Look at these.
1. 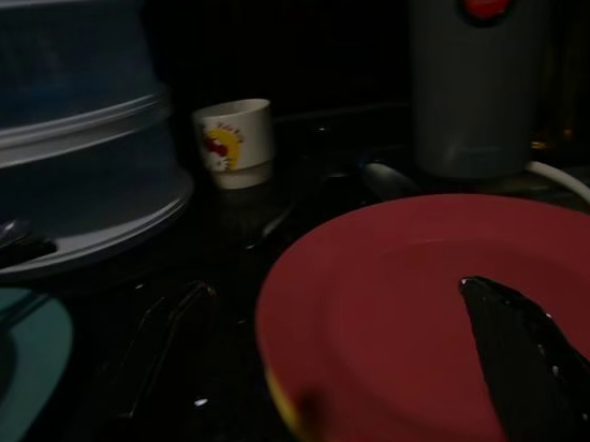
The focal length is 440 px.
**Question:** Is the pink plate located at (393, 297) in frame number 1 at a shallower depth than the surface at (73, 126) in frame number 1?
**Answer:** Yes

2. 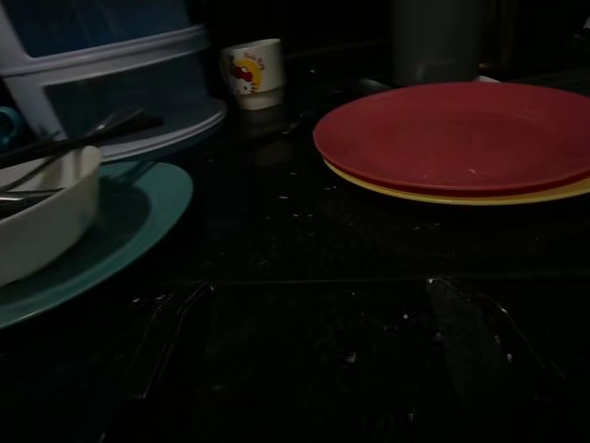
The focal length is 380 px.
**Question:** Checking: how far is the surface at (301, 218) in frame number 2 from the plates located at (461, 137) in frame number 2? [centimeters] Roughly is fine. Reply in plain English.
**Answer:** The distance of the surface at (301, 218) in frame number 2 from the plates located at (461, 137) in frame number 2 is about 17 cm.

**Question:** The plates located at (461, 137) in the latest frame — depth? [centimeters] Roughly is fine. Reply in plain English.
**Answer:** The plates located at (461, 137) in the latest frame appears at a camera distance of 33 cm.

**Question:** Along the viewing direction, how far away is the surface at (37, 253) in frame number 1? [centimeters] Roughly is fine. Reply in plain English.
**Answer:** The z-distance from the camera to the surface at (37, 253) in frame number 1 is 27 cm.

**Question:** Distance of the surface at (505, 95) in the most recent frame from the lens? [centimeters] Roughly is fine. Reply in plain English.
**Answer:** The distance from the camera to the surface at (505, 95) in the most recent frame is 35 cm.

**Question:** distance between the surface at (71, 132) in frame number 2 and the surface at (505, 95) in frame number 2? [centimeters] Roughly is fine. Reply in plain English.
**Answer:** The distance separating the surface at (71, 132) in frame number 2 and the surface at (505, 95) in frame number 2 is roughly 44 cm.

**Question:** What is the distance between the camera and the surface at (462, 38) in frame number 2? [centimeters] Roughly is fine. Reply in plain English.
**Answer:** By my estimate, the surface at (462, 38) in frame number 2 is 46 cm from the camera.

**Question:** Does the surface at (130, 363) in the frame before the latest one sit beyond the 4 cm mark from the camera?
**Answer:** Yes

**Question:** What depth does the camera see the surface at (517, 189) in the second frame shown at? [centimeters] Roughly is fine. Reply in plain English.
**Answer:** From where the picture was taken, the surface at (517, 189) in the second frame shown is about 21 cm away.

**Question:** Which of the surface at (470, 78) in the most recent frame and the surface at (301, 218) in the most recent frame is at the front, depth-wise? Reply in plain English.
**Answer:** Out of the surface at (470, 78) in the most recent frame and the surface at (301, 218) in the most recent frame, closest to the camera is the surface at (301, 218) in the most recent frame.

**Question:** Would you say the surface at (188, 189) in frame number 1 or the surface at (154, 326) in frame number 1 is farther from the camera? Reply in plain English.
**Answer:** When the surface at (188, 189) in frame number 1 and the surface at (154, 326) in frame number 1 are compared by camera distance, the farther is the surface at (188, 189) in frame number 1.

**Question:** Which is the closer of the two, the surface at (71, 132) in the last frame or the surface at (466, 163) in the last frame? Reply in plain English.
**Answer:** Comparing the surface at (71, 132) in the last frame and the surface at (466, 163) in the last frame, the smaller distance from the camera belongs to the surface at (466, 163) in the last frame.

